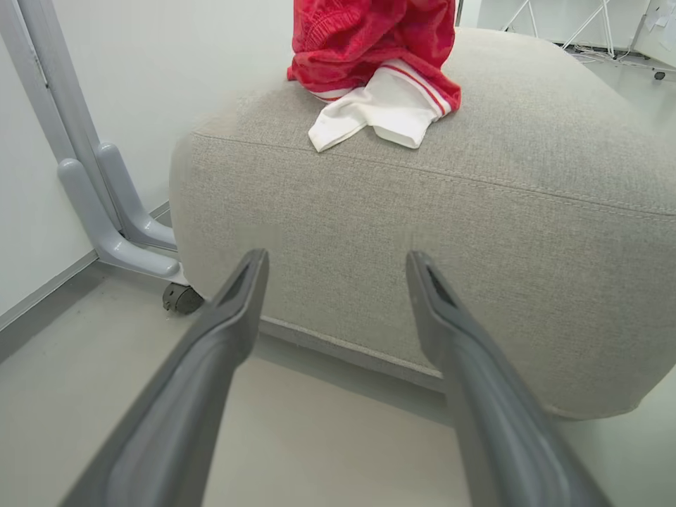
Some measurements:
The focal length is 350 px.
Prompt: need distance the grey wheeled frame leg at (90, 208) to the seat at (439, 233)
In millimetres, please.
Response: 526 millimeters

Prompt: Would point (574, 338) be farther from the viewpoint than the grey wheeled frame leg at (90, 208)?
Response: No

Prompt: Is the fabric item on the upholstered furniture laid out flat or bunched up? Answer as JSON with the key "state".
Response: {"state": "bunched up"}

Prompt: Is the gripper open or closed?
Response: It is open.

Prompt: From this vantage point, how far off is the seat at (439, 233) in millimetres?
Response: 277 millimeters

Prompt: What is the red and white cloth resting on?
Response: The red and white cloth is on top of the grey upholstered seat.

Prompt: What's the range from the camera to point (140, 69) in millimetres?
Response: 549 millimeters

